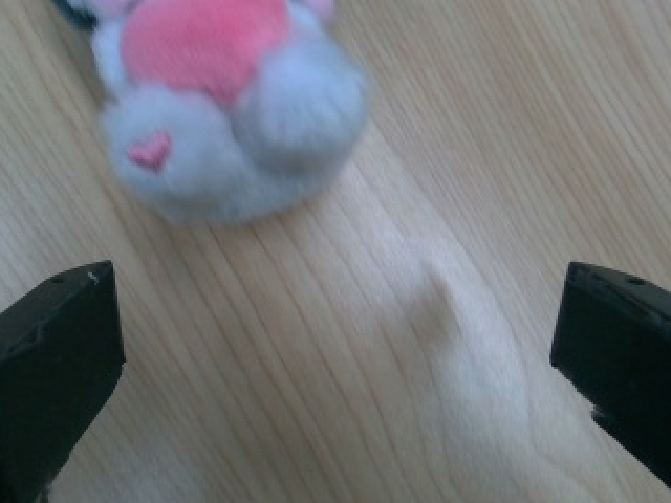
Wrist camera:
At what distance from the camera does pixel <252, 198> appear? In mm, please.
109
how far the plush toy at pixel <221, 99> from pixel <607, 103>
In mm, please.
116
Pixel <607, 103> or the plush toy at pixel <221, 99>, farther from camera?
pixel <607, 103>
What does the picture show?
A fluffy grey and pink plush toy lies on a wood-grain surface, with two dark gripper fingers at the sides.
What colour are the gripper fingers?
Black
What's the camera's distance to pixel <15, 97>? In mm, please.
123
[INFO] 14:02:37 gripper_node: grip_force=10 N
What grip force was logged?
The logged grip force was 10 N.
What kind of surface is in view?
It is a light wood-grain surface.
